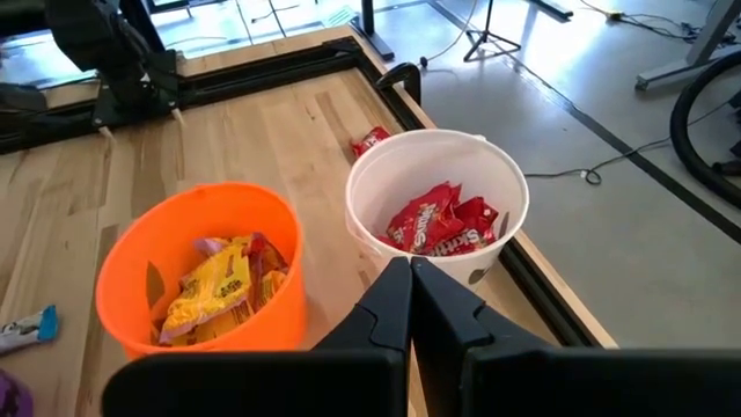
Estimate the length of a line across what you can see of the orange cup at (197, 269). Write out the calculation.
Actual size ~ 14.4 cm
Edges: (100, 275), (300, 264)
Size in pixels = sqrt((300 - 100)**2 + (275 - 264)**2) = 200 px
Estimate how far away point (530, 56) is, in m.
2.38
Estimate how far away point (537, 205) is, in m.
1.56
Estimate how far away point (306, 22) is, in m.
2.80
